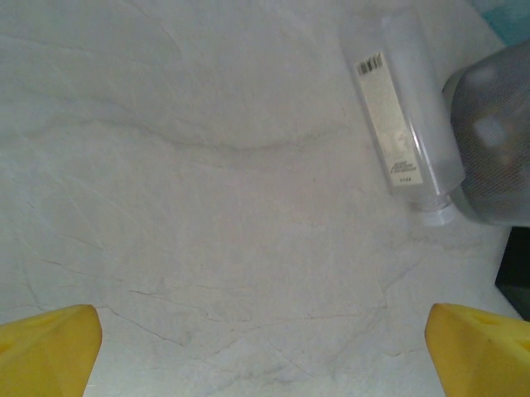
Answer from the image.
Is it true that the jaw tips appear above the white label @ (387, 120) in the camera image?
No.
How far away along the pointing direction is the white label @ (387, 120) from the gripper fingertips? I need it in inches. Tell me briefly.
9.3 inches along the approach axis.
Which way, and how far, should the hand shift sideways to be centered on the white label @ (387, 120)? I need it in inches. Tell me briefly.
It comes to 4.7 inches right.
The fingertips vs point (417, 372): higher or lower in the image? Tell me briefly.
In the image, the fingertips appear higher than point (417, 372).
